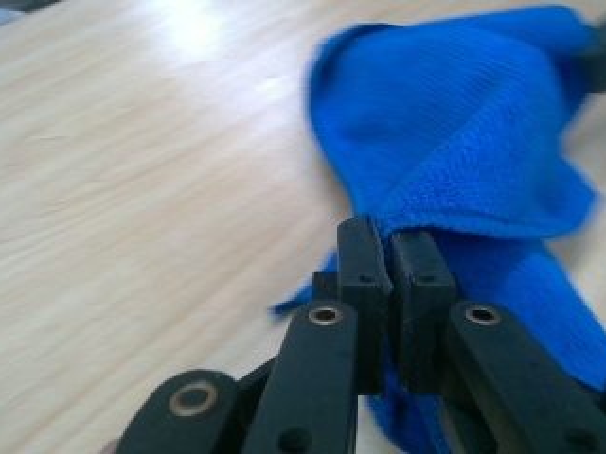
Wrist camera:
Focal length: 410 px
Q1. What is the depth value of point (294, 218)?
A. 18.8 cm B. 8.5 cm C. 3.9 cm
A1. A

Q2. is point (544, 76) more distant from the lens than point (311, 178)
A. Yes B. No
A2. B

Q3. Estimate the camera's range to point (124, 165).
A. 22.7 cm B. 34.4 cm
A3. A

